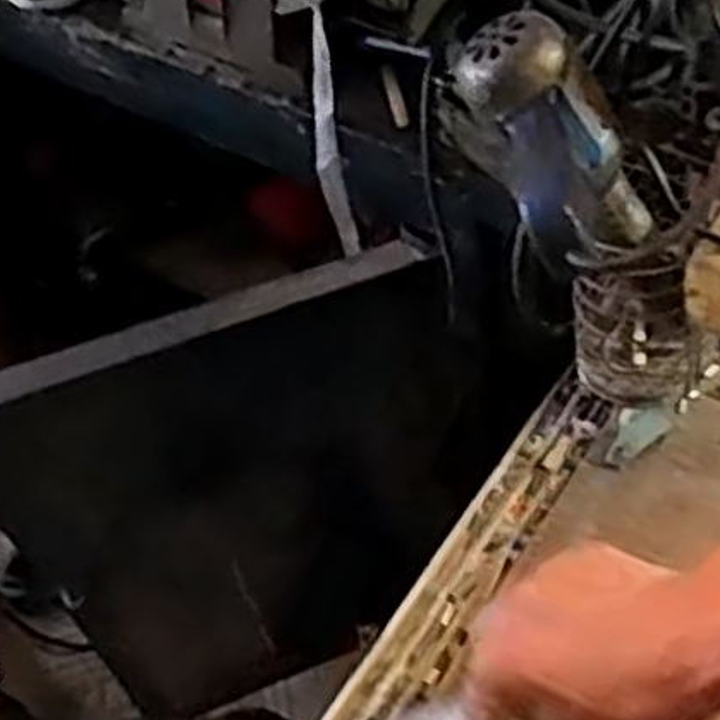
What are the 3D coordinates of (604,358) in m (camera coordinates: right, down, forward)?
(0.149, -0.001, 0.682)

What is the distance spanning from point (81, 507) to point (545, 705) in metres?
0.674

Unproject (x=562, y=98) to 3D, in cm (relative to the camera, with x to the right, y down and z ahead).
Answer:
(9.6, -12.3, 52.9)

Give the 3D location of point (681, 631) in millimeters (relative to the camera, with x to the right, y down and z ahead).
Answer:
(119, 101, 411)

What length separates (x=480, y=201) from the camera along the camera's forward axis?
0.782 m

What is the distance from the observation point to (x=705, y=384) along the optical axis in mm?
671

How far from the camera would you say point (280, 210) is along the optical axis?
3.821 feet

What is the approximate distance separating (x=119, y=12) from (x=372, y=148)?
0.254m

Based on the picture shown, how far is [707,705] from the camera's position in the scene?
0.399 meters

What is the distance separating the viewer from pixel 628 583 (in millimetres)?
446

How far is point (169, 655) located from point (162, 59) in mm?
578

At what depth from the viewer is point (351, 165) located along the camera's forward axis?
848 mm

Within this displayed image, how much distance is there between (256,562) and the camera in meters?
1.099

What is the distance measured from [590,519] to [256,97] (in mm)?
422

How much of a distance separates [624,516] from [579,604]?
19.7cm

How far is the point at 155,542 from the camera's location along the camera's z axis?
1065 millimetres

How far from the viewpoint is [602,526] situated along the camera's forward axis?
63.1 centimetres

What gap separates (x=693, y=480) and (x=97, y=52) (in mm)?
604
